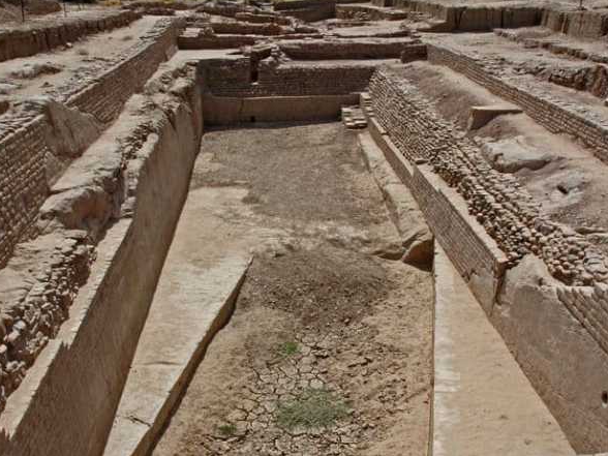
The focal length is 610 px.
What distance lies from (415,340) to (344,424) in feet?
5.19

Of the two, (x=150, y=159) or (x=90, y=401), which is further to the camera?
(x=150, y=159)

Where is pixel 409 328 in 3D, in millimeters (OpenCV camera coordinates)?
(1327, 1253, 7687)

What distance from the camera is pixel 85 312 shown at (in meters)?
5.59

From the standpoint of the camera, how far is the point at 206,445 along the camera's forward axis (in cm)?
603

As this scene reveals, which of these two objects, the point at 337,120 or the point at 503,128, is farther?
the point at 337,120

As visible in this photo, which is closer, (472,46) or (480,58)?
(480,58)

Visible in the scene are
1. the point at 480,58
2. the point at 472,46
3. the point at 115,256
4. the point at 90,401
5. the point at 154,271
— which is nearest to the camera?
the point at 90,401

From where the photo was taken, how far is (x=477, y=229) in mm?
7845

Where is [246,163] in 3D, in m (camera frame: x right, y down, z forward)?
(-1.23, -1.37, 13.17)

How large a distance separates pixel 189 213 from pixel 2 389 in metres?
6.61

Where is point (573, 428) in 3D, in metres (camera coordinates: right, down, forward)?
(2.35, 1.75, 5.36)

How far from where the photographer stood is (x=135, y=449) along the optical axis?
5.60 metres

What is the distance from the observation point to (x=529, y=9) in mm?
17147

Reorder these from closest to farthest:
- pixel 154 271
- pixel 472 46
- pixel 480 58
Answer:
pixel 154 271 → pixel 480 58 → pixel 472 46

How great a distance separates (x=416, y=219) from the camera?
983cm

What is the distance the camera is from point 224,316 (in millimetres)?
7798

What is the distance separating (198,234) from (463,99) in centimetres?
537

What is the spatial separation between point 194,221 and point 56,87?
299 cm

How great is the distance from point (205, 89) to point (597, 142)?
10486mm

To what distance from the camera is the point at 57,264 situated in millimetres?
5779

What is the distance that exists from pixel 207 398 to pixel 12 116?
3880 mm

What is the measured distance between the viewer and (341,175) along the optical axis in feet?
41.0
